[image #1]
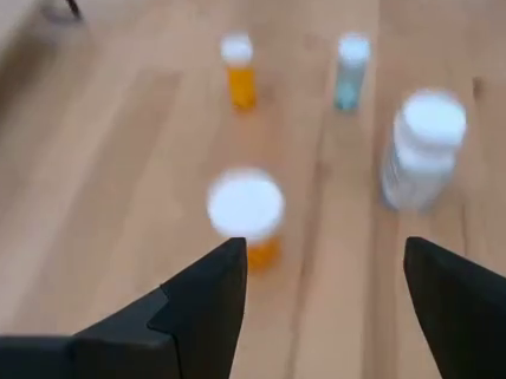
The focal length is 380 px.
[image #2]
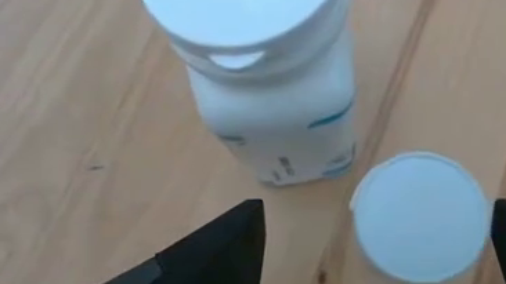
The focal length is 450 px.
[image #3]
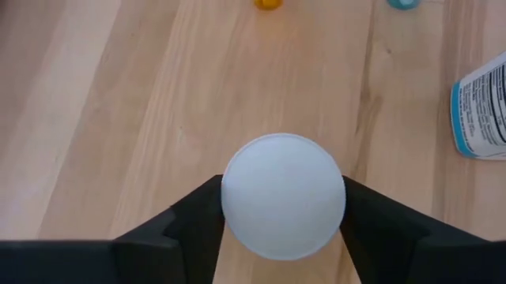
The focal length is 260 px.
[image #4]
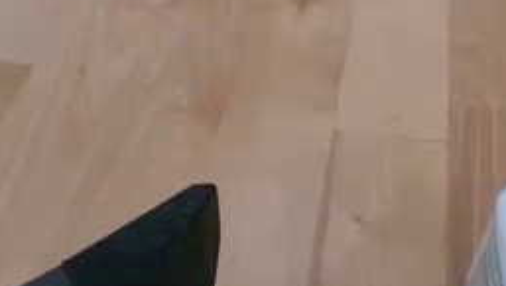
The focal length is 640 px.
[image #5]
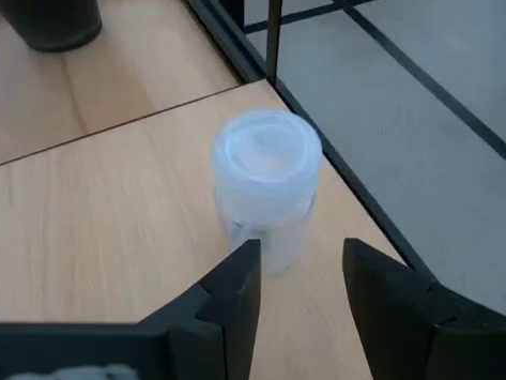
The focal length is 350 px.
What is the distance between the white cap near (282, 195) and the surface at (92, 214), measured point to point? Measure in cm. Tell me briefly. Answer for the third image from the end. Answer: It's about 13.8 cm.
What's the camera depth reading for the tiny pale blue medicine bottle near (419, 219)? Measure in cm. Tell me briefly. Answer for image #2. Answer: About 8.2 cm from the camera.
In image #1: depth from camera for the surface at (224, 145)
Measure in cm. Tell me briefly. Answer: Depth: 33.4 cm.
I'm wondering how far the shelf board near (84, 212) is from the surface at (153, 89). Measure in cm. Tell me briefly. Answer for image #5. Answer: Somewhere around 13.9 cm.
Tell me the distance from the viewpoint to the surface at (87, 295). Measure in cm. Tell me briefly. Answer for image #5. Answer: Maybe 13.4 cm.
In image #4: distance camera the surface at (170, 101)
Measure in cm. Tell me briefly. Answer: About 28.0 cm.
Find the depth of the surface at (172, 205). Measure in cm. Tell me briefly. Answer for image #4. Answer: Its depth is about 9.9 cm.
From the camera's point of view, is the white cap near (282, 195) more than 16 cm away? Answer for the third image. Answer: no
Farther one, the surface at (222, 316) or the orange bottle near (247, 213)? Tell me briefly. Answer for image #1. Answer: That's the orange bottle near (247, 213).
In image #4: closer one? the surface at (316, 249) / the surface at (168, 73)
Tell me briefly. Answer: Looks like the surface at (316, 249).
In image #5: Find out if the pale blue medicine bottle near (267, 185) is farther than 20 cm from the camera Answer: no
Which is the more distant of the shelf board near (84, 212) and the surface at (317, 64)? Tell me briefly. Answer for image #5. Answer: The farther one is the surface at (317, 64).
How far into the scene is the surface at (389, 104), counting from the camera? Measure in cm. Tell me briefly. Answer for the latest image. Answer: Roughly 141.9 cm.
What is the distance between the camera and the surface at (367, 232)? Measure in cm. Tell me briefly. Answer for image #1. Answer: 28.2 cm.
